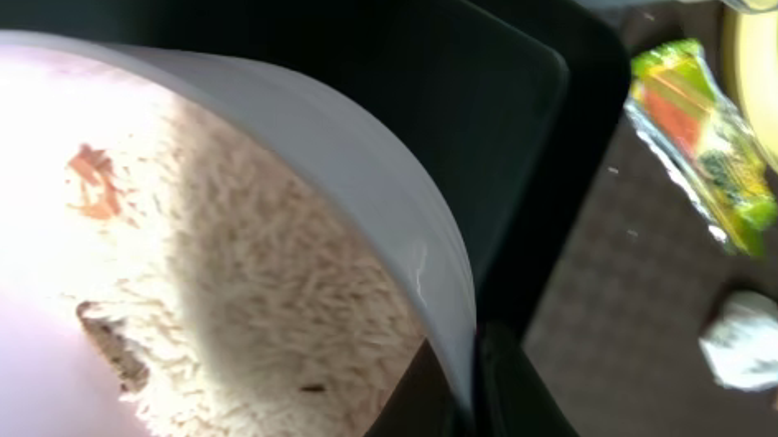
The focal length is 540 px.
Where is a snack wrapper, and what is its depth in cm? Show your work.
Location: (693, 129)
Edges: (669, 174), (747, 127)
Span in pixels = √((747 - 669)² + (174 - 127)²) = 91 px
True span ≈ 5.3 cm
Distance = focal length · true span / span in pixels = 540 · 5.3 / 91 = 31.5 cm
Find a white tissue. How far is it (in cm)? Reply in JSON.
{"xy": [765, 348], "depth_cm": 31.2}
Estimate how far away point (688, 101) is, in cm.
29.0
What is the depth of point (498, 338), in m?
0.082
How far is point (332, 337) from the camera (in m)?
0.124
